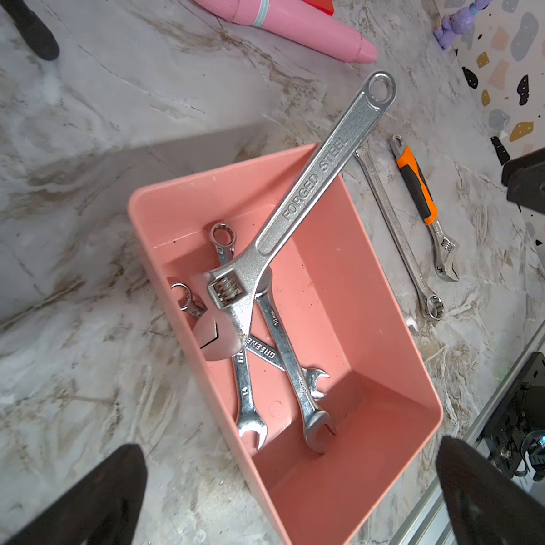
Prompt: What do the fingertips have to move, sideways, up/down and forward/back, to reach the salmon-pink storage box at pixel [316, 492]?
(A) right 1.8 centimetres, down 15.2 centimetres, forward 7.8 centimetres
(B) right 1.8 centimetres, up 15.2 centimetres, forward 7.8 centimetres
Response: (A)

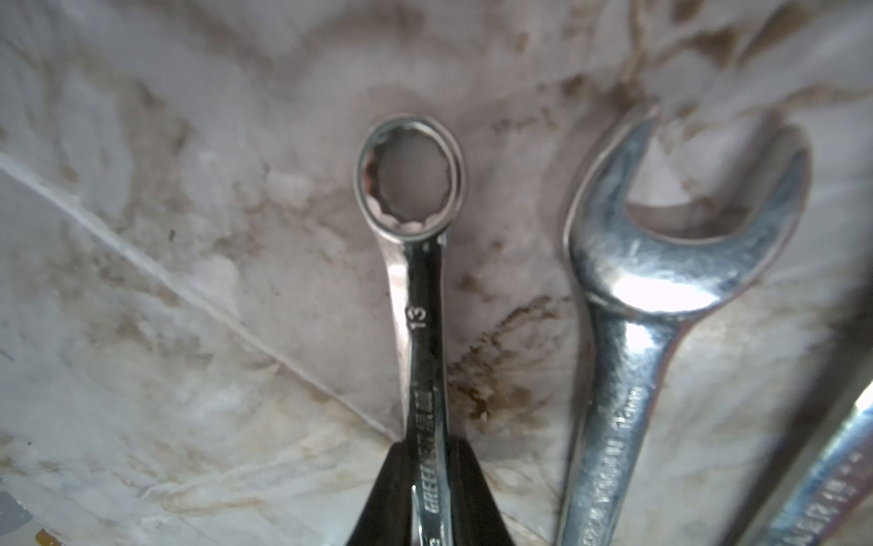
Prompt: What do the fingertips have to move, sideways, up/down and forward/back, to reach the slim wrench at pixel [653, 281]?
(A) right 4.1 centimetres, up 6.2 centimetres, back 1.1 centimetres
(B) left 4.1 centimetres, up 6.2 centimetres, back 1.1 centimetres
(C) left 4.1 centimetres, down 6.2 centimetres, back 1.1 centimetres
(D) right 4.1 centimetres, down 6.2 centimetres, back 1.1 centimetres
Response: (A)

